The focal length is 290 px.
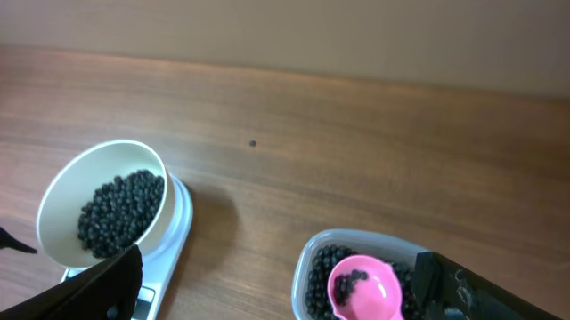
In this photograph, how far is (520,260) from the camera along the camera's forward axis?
351 mm

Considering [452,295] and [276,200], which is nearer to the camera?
[452,295]

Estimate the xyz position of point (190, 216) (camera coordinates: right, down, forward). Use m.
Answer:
(-0.133, 0.083, 0.417)

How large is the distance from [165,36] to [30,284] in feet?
1.53

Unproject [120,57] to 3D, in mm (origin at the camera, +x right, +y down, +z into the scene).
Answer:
(-359, -227, 637)

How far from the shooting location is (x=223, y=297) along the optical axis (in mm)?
377

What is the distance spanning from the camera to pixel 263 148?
47.5 cm

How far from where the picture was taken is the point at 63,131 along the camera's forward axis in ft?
1.83

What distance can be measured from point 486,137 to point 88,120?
2.298 feet

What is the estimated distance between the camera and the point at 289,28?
0.46m

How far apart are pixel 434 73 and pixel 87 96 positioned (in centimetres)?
66.3

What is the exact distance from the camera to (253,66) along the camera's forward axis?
22.25 inches

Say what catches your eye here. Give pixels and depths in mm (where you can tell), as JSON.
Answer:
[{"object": "clear tub", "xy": [307, 266]}, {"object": "pink scoop", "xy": [364, 289], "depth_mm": 325}]

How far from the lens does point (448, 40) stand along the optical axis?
410mm

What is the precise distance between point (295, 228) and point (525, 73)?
0.41 meters

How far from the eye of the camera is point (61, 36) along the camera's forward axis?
0.64 m

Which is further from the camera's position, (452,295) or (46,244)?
(46,244)

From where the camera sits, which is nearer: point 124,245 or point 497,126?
point 124,245
